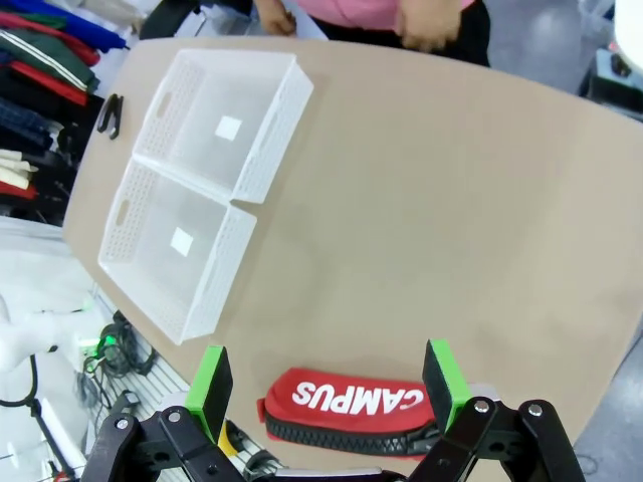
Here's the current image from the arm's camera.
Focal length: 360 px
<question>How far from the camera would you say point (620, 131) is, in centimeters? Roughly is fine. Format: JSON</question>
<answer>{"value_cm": 30}</answer>
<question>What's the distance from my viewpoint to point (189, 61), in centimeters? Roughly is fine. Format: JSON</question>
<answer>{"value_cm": 58}</answer>
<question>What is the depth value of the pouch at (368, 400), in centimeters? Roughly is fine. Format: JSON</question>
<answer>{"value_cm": 38}</answer>
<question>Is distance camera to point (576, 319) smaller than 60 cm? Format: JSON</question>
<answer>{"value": true}</answer>
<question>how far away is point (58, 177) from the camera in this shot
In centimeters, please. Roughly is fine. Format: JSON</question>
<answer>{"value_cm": 246}</answer>
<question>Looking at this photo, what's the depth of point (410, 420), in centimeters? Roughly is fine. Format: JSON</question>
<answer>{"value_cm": 31}</answer>
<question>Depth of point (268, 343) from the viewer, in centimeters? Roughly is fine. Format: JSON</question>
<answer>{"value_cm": 49}</answer>
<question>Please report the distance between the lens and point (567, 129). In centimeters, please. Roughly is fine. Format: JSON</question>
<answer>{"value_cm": 33}</answer>
